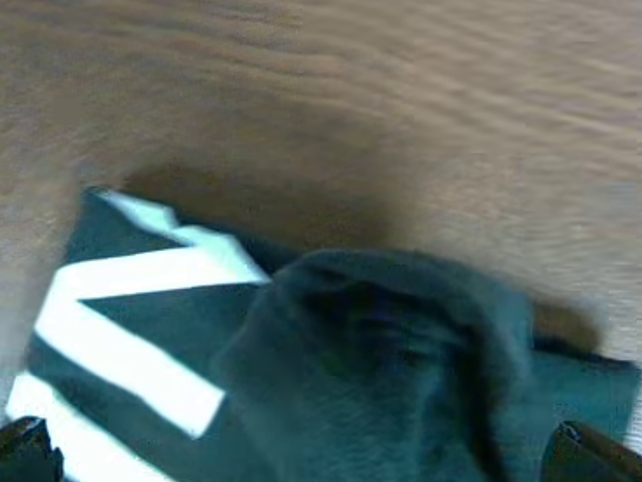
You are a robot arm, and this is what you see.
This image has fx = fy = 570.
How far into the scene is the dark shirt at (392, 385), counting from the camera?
0.124 meters.

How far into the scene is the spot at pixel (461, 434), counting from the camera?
0.126 meters.

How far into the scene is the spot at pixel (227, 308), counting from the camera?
0.159 meters.

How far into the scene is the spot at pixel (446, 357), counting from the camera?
0.125 meters.

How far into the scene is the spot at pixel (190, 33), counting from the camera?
0.205 meters.

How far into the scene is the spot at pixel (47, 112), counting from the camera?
0.205 meters.

